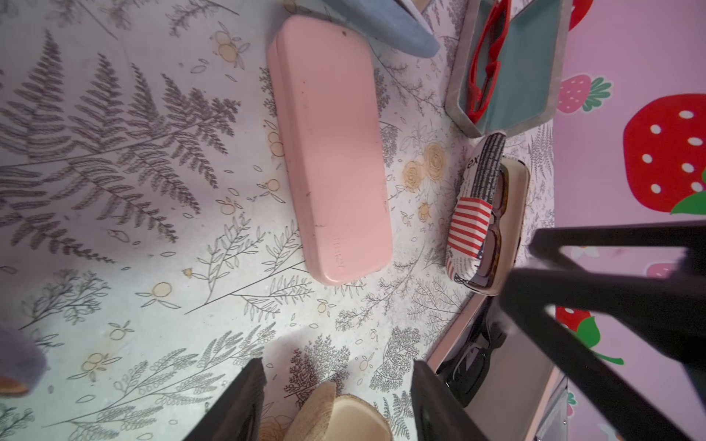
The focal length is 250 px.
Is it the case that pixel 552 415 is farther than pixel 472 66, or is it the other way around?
pixel 552 415

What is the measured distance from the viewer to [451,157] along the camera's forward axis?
11.43 inches

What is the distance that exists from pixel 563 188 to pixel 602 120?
0.128 metres

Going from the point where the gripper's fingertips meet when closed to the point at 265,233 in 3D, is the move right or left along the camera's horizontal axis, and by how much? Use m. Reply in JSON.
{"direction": "left", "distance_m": 0.056}

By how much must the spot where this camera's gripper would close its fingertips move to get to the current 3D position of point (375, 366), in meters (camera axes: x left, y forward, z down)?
(-0.028, 0.138, 0.073)

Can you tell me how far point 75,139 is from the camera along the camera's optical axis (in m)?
0.119

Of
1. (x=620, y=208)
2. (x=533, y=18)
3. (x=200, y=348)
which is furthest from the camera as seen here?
(x=620, y=208)

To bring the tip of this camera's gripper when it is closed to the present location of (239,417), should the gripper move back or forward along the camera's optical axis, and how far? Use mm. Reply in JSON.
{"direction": "back", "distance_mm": 25}

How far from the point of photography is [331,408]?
0.153 metres

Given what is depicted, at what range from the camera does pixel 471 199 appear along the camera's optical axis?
0.254 meters

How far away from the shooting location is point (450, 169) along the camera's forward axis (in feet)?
0.947

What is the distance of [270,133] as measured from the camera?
0.563 ft

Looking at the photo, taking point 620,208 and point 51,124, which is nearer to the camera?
point 51,124

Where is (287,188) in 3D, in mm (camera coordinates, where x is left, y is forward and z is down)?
(42, 180, -27)

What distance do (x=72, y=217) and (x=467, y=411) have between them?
0.376 metres

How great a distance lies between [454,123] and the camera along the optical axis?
0.954 feet

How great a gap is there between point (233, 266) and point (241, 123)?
88 millimetres

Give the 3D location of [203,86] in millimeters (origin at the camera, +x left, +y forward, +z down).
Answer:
(85, 149, -80)

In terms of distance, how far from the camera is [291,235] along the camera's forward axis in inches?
7.20

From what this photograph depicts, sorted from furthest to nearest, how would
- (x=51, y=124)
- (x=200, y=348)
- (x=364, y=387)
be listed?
1. (x=364, y=387)
2. (x=200, y=348)
3. (x=51, y=124)

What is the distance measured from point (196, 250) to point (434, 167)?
23.8 cm

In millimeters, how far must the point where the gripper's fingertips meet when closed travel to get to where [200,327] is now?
106

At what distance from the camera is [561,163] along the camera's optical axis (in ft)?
1.710

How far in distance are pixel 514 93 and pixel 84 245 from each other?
391mm

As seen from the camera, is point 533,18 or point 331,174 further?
point 533,18

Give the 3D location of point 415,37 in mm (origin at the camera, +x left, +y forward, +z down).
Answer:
(-51, 180, -130)

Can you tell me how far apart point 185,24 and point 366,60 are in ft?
0.371
